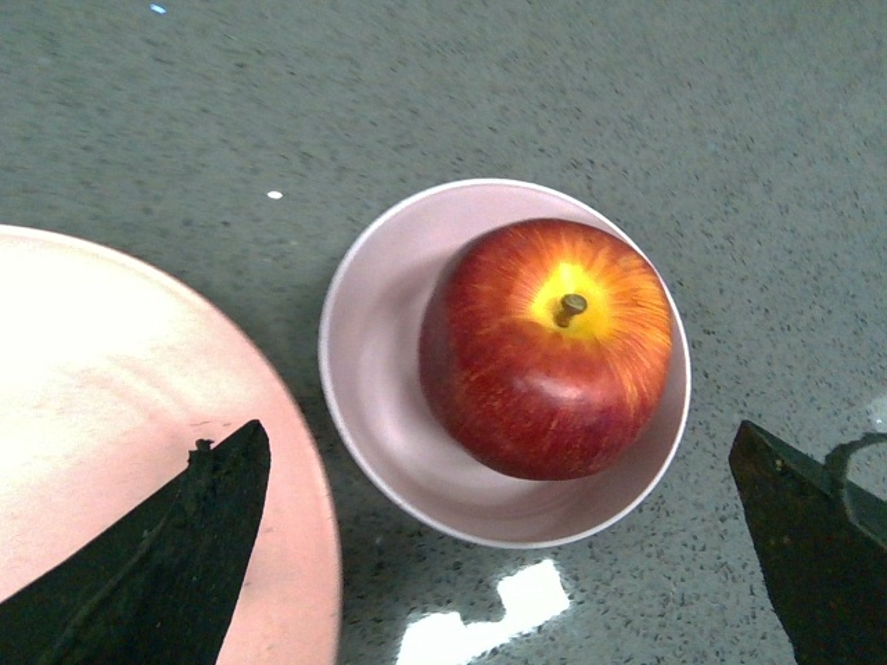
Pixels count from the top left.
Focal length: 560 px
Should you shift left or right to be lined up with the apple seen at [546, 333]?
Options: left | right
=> right
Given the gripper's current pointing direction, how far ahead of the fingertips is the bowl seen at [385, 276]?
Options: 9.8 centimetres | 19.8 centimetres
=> 9.8 centimetres
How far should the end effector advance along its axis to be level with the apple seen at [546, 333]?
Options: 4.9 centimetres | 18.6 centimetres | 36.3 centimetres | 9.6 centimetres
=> 4.9 centimetres
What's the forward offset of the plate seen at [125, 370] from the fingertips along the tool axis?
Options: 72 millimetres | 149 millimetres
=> 72 millimetres
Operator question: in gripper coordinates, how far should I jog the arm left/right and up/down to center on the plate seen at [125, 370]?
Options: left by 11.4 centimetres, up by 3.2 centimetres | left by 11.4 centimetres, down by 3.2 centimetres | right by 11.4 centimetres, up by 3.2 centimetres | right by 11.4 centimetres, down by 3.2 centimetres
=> left by 11.4 centimetres, down by 3.2 centimetres
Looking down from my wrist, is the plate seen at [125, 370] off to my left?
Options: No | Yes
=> Yes
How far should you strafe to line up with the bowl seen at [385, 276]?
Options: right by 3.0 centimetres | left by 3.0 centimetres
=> left by 3.0 centimetres
